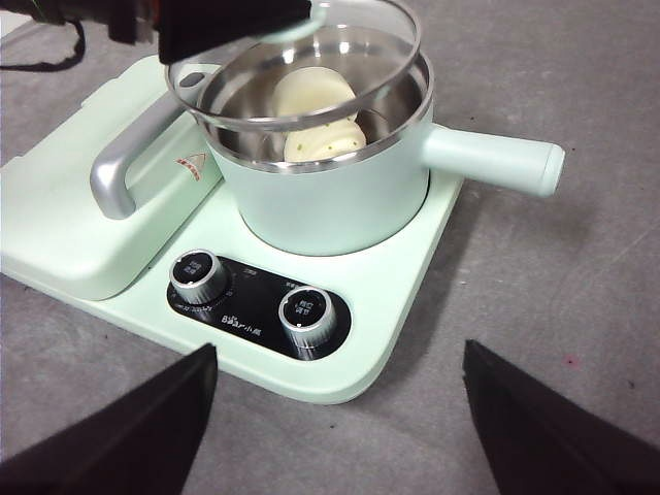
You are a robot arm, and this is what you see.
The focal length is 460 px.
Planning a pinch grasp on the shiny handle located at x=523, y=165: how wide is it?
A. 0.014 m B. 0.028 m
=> B
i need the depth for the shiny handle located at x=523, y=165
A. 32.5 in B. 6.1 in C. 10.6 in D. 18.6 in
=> C
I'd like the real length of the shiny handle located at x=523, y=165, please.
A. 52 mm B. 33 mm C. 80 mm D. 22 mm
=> C
